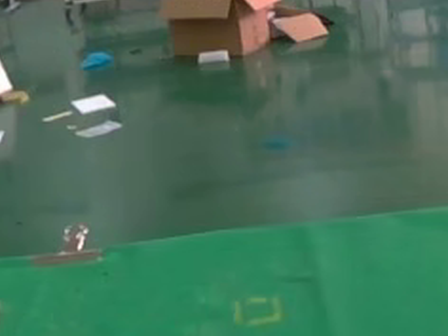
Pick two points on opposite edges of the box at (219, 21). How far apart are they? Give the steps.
Real size ≈ 58.8 cm
Opposite edges: (169, 28), (267, 15)
Apparent size = √((267 − 169)² + (28 − 15)²) = 99 px
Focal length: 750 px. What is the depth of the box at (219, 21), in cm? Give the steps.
Distance = focal length × real size / apparent size = 750 × 58.8 / 99 = 445.5 cm
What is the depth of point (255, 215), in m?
2.696
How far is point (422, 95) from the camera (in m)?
3.722
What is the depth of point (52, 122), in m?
3.902
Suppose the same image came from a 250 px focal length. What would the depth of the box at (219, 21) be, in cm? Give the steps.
Distance = focal length × real size / apparent size = 250 × 58.8 / 99 = 148.5 cm
